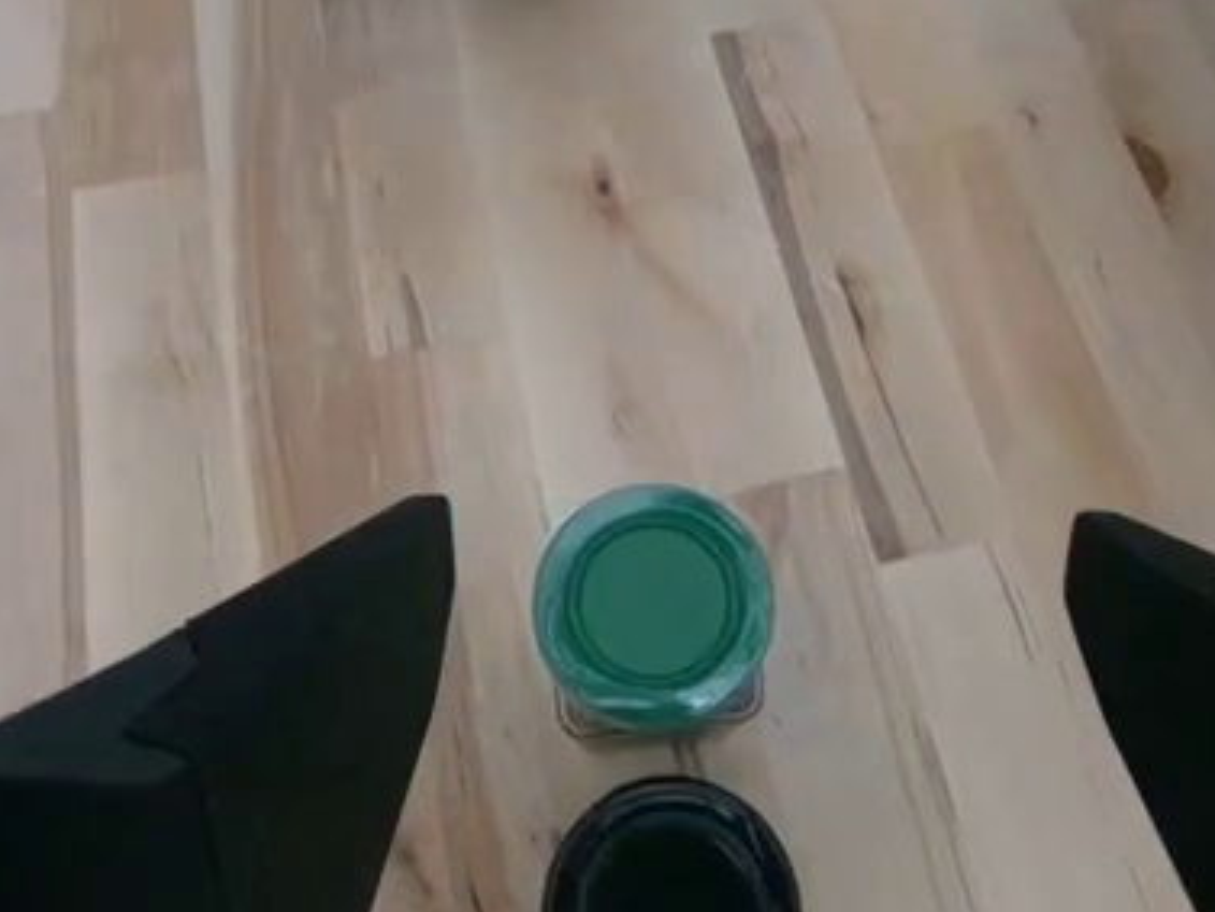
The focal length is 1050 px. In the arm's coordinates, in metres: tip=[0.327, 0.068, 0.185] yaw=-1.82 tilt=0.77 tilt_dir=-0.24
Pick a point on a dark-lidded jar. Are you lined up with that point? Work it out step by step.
Dark-lidded jar: at (671, 874)
Going straight down, the gripper lands at: (729, 668)
Error right in the image ~ -0.010 m
Error up in the image ~ -0.034 m
Image right, in the arm's axes = (cos(yaw), sin(yaw)) = (cos(-1.82), sin(-1.82)) = (-0.247, -0.969)
Image up, in the arm's axes = (-sin(yaw), cos(yaw)) = (0.969, -0.247)
Move = error right * image right + error up * image up = -0.010 * (-0.247, -0.969) + (-0.034) * (0.969, -0.247) = (-0.030, 0.018) m
Target = tip + move = (0.327, 0.068) + (-0.030, 0.018) = (0.297, 0.086) m
Distance to move = sqrt((-0.030)**2 + 0.018**2) = 0.035 m
Lined up (within 0.02 m)? 0.035 >= 0.02, so no
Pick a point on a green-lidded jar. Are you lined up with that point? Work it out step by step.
Green-lidded jar: at (652, 597)
Going straight down, the gripper lands at: (729, 668)
Error right in the image ~ -0.014 m
Error up in the image ~ 0.013 m
Image right, in the arm's axes = (cos(yaw), sin(yaw)) = (cos(-1.82), sin(-1.82)) = (-0.247, -0.969)
Image up, in the arm's axes = (-sin(yaw), cos(yaw)) = (0.969, -0.247)
Move = error right * image right + error up * image up = -0.014 * (-0.247, -0.969) + 0.013 * (0.969, -0.247) = (0.016, 0.010) m
Target = tip + move = (0.327, 0.068) + (0.016, 0.010) = (0.343, 0.078) m
Distance to move = sqrt(0.016**2 + 0.010**2) = 0.019 m
Lined up (within 0.02 m)? 0.019 < 0.02, so yes
